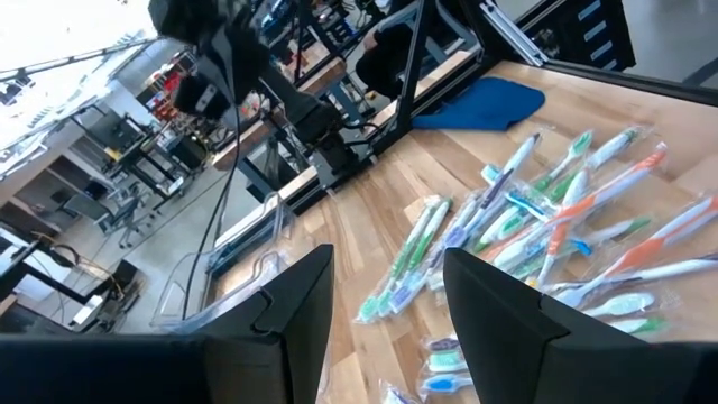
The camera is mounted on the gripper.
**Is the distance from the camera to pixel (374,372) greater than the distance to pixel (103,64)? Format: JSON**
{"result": false}

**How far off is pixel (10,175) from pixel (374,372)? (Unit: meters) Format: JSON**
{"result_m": 6.23}

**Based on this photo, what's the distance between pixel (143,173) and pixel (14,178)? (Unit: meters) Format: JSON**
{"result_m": 1.45}

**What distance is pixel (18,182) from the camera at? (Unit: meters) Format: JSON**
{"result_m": 4.69}

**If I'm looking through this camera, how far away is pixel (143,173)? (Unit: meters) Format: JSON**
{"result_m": 5.46}

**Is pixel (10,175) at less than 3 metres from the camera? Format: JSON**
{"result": false}

